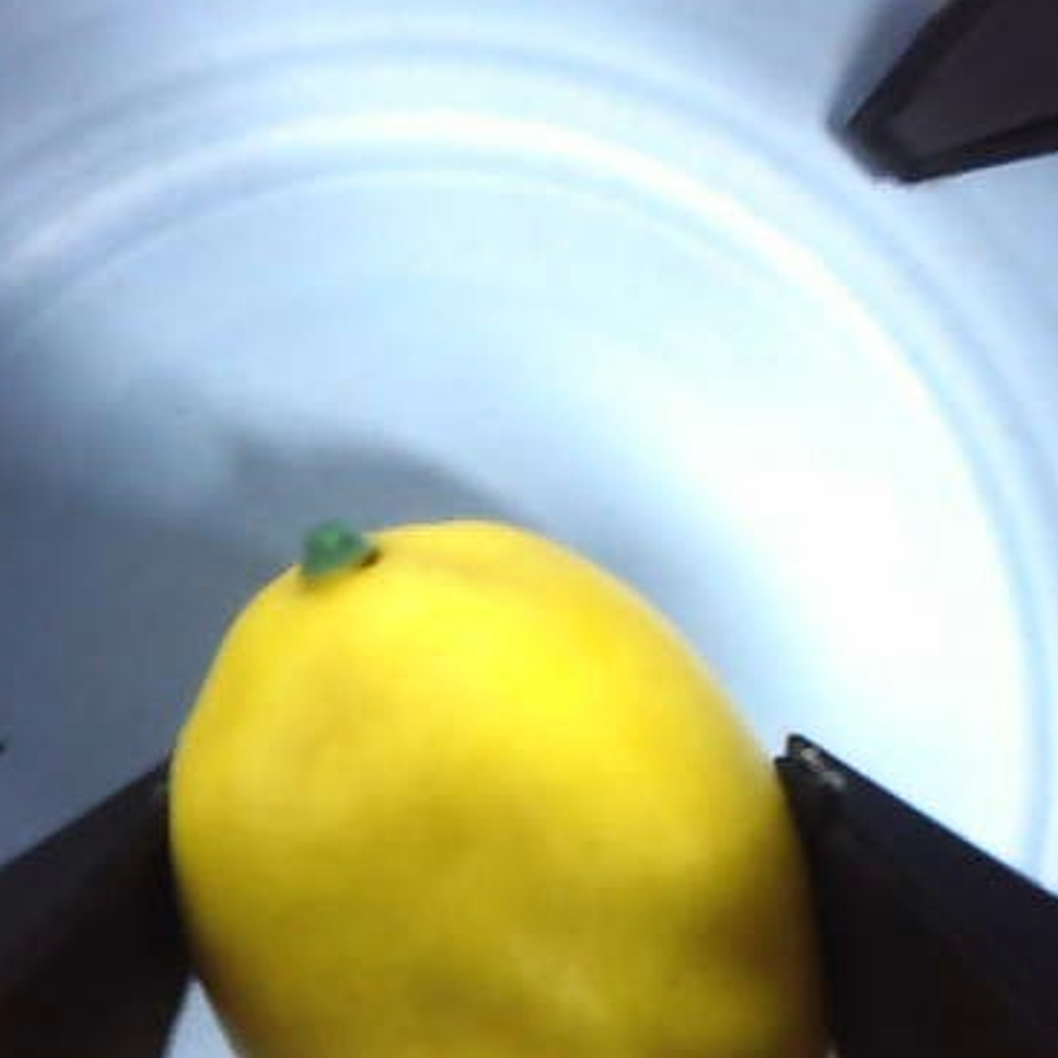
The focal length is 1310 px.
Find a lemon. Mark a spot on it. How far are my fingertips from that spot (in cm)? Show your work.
Where the fingertips would meet: pixel (497, 784), depth ≈ 13.3 cm
Lemon: pixel (489, 865), depth ≈ 10.3 cm
Ahead = object depth - fingertip depth = 10.3 - 13.3 = -3.0 cm
Right of the fingertips ≈ -0.1 cm
Down from the fingertips ≈ 0.0 cm
Total distance = √(ahead² + right² + down²) = √((-3.0)² + (-0.1)² + 0.0²) = 3.0 cm
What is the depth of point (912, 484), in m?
0.203
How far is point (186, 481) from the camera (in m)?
0.189
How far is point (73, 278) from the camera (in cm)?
18.2
